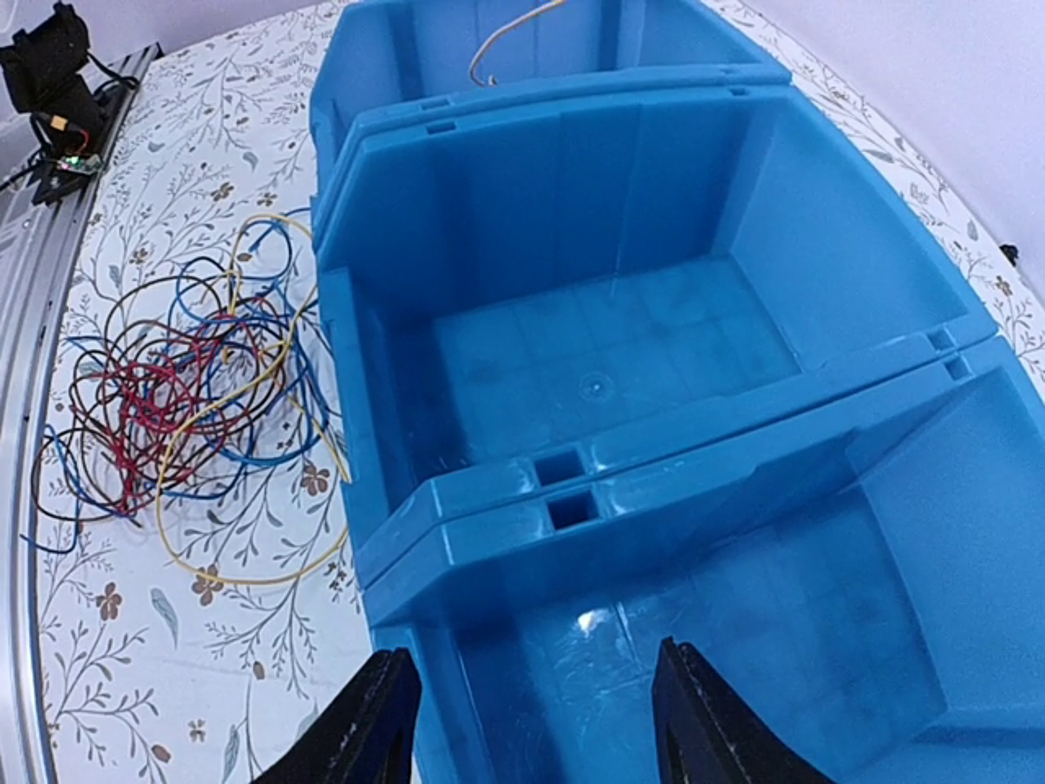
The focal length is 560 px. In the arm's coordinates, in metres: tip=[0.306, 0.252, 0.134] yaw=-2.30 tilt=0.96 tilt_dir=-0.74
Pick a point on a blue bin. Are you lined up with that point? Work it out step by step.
Blue bin: at (575, 289)
Going straight down, the gripper lands at: (527, 674)
Offset right in the image ~ 0.029 m
Offset up in the image ~ 0.190 m
Image right, in the arm's axes = (cos(yaw), sin(yaw)) = (cos(-2.30), sin(-2.30)) = (-0.666, -0.746)
Image up, in the arm's axes = (-sin(yaw), cos(yaw)) = (0.746, -0.666)
Move = offset right * image right + offset up * image up = 0.029 * (-0.666, -0.746) + 0.190 * (0.746, -0.666) = (0.122, -0.148) m
Goal = tip + move = (0.306, 0.252) + (0.122, -0.148) = (0.428, 0.104) m
Distance to move = sqrt(0.122**2 + (-0.148)**2) = 0.192 m
Lined up (within 0.02 m)? 0.192 >= 0.02, so no
